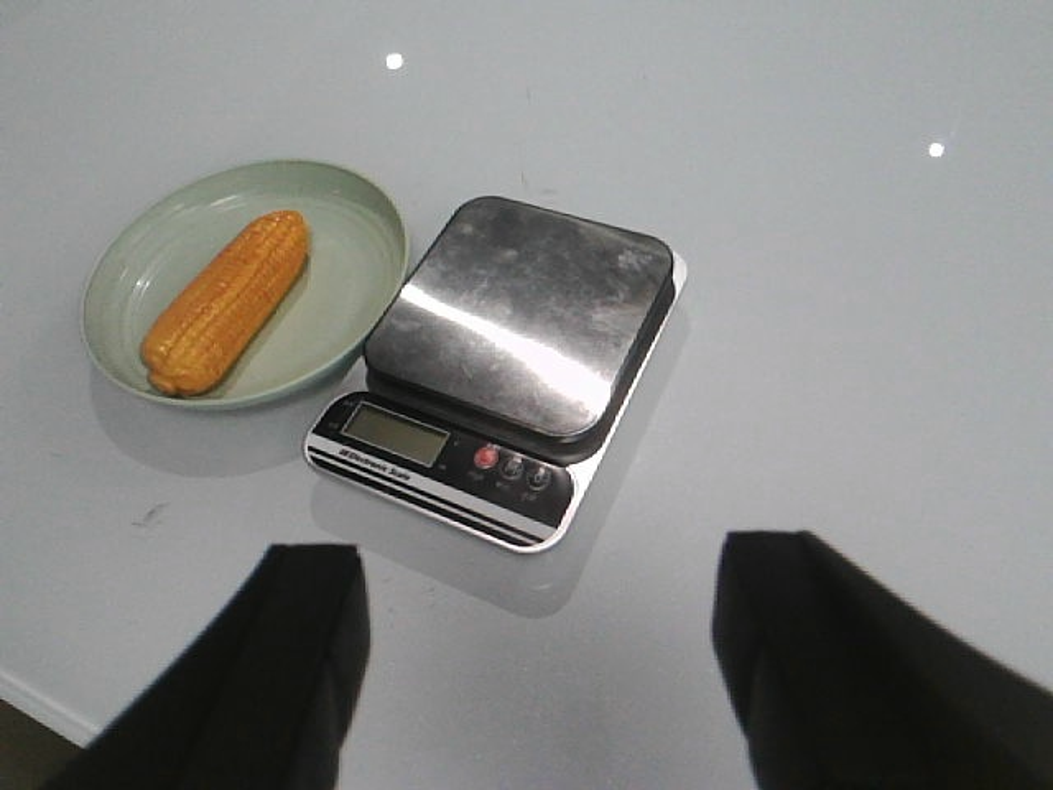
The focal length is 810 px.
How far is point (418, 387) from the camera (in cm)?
41.6
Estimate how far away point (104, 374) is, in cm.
48.9
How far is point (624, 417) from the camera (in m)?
0.43
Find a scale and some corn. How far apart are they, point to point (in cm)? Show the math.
Scale: at (477, 410), depth ≈ 40.4 cm
Corn: at (194, 341), depth ≈ 44.1 cm
Offset across the image ≈ 15.9 cm
Depth offset = 44.1 − 40.4 = 3.7 cm
Straight-line distance = √(offset across the image² + depth offset²) = √(15.9² + 3.7²) = 16.3 cm
